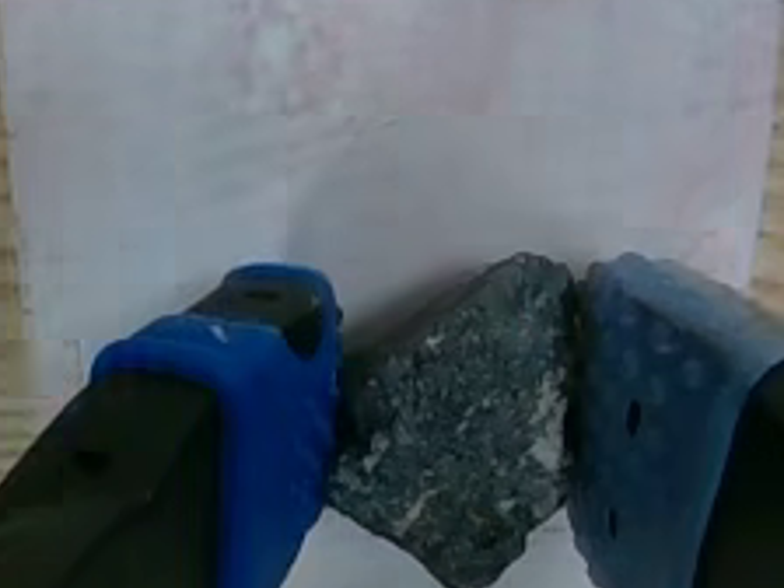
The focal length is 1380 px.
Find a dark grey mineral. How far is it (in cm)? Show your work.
Position in the image: (453, 404)
Edges: (341, 416), (565, 429)
Apparent size = √((565 − 341)² + (429 − 416)²) = 224 px
Physical size ≈ 2.1 cm
Depth = focal length × physical size / apparent size = 1380 × 2.1 / 224 = 12.9 cm
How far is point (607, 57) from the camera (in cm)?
10.7
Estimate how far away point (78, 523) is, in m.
0.091
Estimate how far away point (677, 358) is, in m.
0.108
